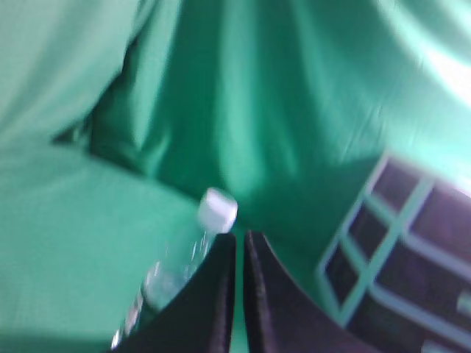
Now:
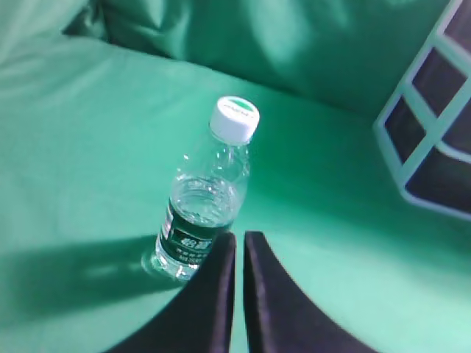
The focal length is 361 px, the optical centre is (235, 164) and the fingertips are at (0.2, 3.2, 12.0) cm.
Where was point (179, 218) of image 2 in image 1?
[148, 306]
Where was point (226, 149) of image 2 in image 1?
[203, 238]
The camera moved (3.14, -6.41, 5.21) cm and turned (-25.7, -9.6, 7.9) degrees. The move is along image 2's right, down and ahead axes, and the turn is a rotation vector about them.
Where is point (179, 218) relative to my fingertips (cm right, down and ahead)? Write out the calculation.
In image 1: (148, 306)
Lens distortion: small
Without the rotation = (148, 306) rotated by (25.7, 9.6, -7.9) degrees = (222, 142)
Shift in y = 142 − 218 = -76 px
Pixels from centre = 142 − 164 = -22 px
Depth = (focal length × move down − pixels from centre × move ahead) / shift = (361 × (-6.41) − (-22) × 5.21) / (-76) = (-2314.01 − (-114.62)) / (-76) = -2199.39 / (-76) = 28.9 cm
Right of the camera = (x − centre x) × depth / focal length = (179 − 235) × 28.9 / 361 = -4.5 cm
Down from the camera = (y − centre y) × depth / focal length = (218 − 164) × 28.9 / 361 = 4.3 cm
Offset = (right, down, depth) − fingertips = (-4.5, 4.3, 28.9) − (0.2, 3.2, 12.0) = (-4.7, 1.1, 16.9) cm
Would closing now pinch that exact spot? no
